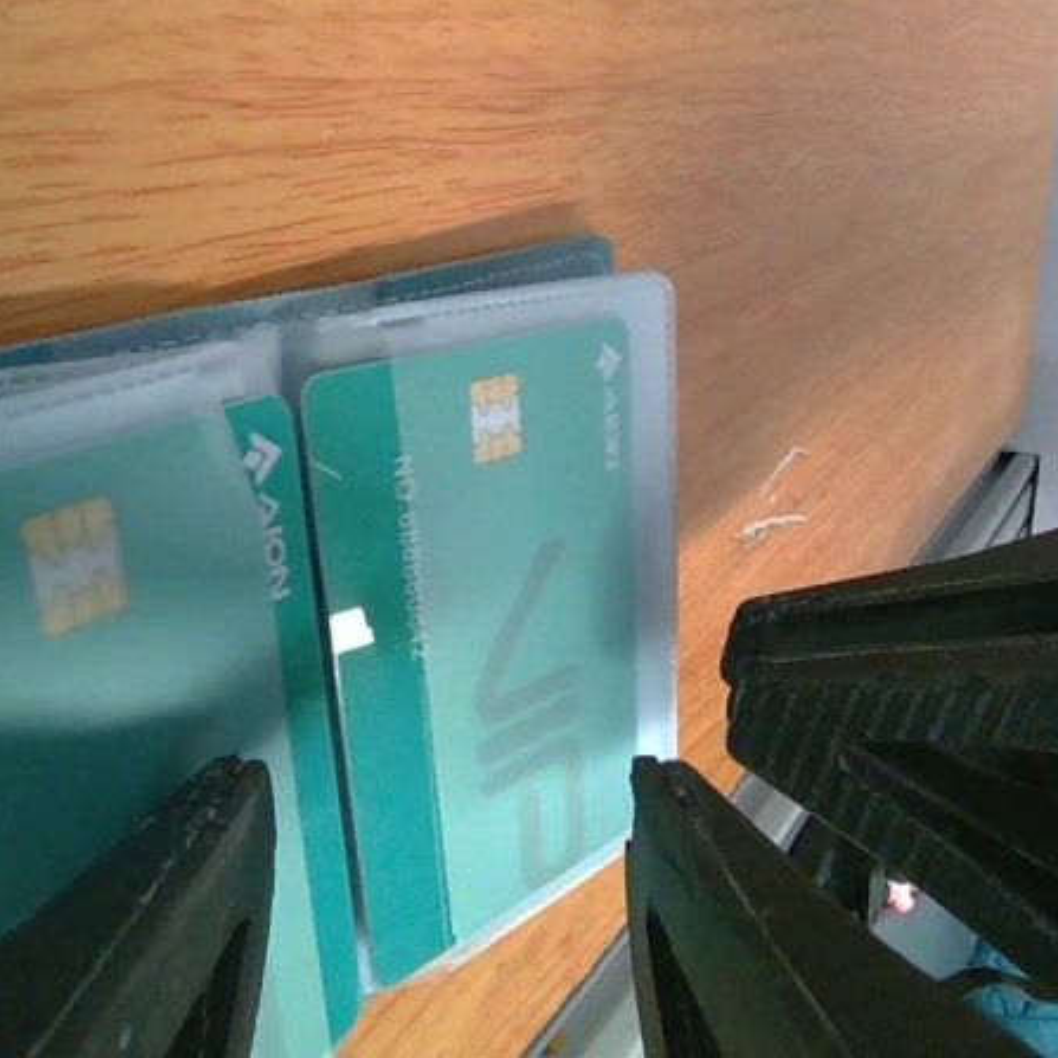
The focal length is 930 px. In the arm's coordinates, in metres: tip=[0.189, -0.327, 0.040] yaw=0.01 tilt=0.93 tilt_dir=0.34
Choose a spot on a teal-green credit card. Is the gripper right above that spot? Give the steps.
Teal-green credit card: pixel (469, 467)
Going straight down, the gripper lands at: (319, 754)
Error right in the image ≈ 0.024 m
Error up in the image ≈ 0.031 m
Image right, in the arm's axes = (cos(yaw), sin(yaw)) = (cos(0.01), sin(0.01)) = (1.000, 0.010)
Image up, in the arm's axes = (-sin(yaw), cos(yaw)) = (-0.010, 1.000)
Move = error right × image right + error up × image up = 0.024 × (1.000, 0.010) + 0.031 × (-0.010, 1.000) = (0.024, 0.031) m
New position = tip + move = (0.189, -0.327) + (0.024, 0.031) = (0.213, -0.296) m
Length of the move = √(0.024² + 0.031²) = 0.039 m
Lined up (within 0.02 m)? 0.039 ≥ 0.02, so no
